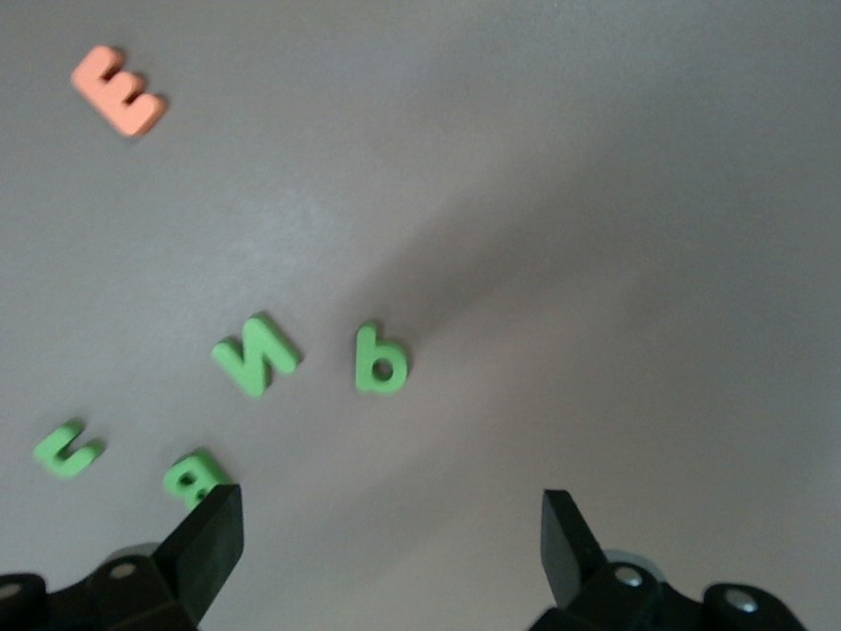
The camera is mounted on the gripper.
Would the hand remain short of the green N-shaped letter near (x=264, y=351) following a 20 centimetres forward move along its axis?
Nope
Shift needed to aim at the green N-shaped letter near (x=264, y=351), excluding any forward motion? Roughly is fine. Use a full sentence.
The gripper is lined up with the green N-shaped letter near (x=264, y=351) once it moves 7 centimetres left and 4 centimetres up.
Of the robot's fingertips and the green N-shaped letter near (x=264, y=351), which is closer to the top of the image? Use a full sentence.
The green N-shaped letter near (x=264, y=351) is nearer the top of the image than the robot's fingertips.
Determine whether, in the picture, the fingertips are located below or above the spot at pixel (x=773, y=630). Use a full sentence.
The fingertips appear above the spot at pixel (x=773, y=630) in the picture.
